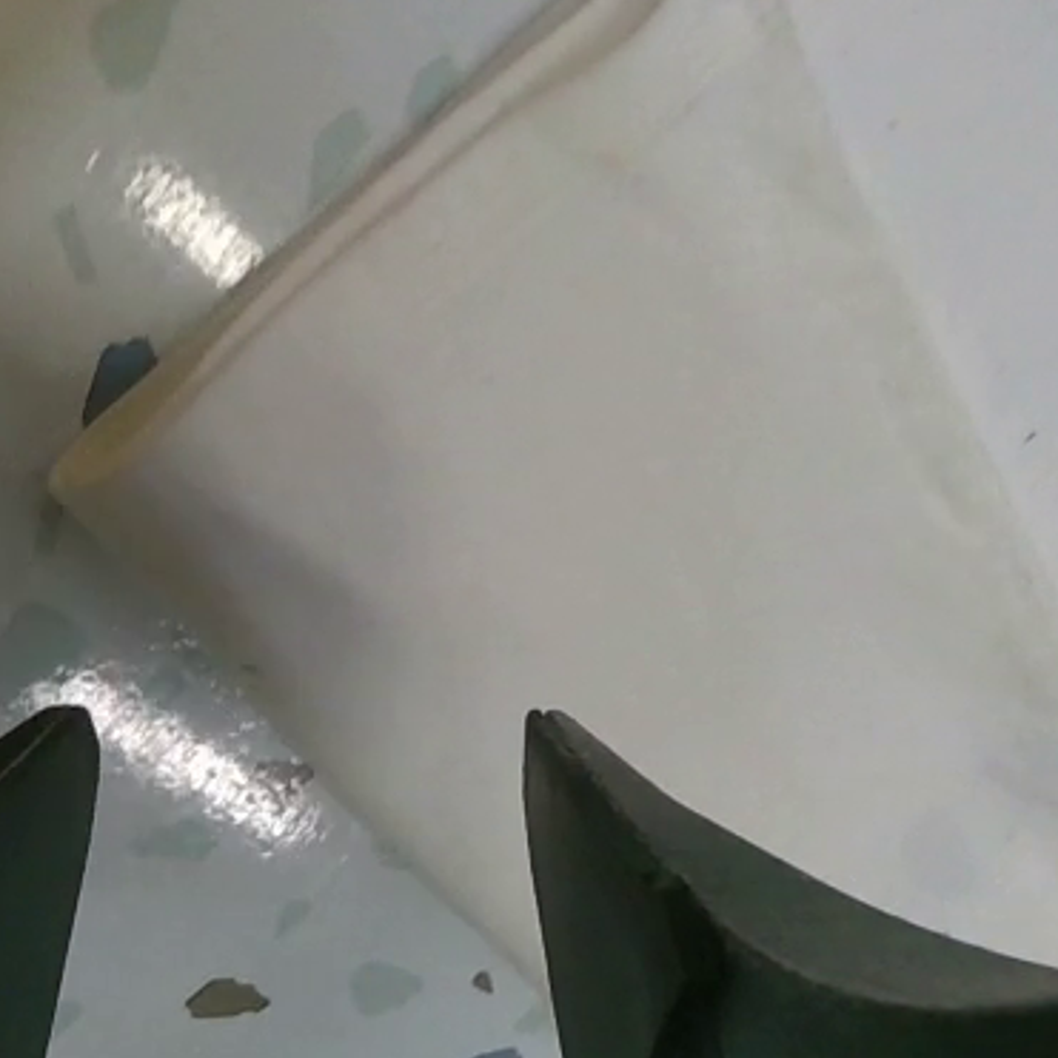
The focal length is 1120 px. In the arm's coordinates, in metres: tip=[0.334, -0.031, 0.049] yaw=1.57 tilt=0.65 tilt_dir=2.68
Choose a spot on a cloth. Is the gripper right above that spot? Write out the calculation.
Cloth: at (591, 432)
Spot straight below the gripper: (241, 639)
Gap right in the picture ≈ 0.062 m
Gap up in the picture ≈ 0.031 m
Picture right, in the arm's axes = (cos(yaw), sin(yaw)) = (cos(1.57), sin(1.57)) = (0.001, 1.000)
Picture up, in the arm's axes = (-sin(yaw), cos(yaw)) = (-1.000, 0.001)
Move = gap right × picture right + gap up × picture up = 0.062 × (0.001, 1.000) + 0.031 × (-1.000, 0.001) = (-0.031, 0.062) m
Target = tip + move = (0.334, -0.031) + (-0.031, 0.062) = (0.303, 0.031) m
Length of the move = √((-0.031)² + 0.062²) = 0.069 m
Lined up (within 0.02 m)? 0.069 ≥ 0.02, so no
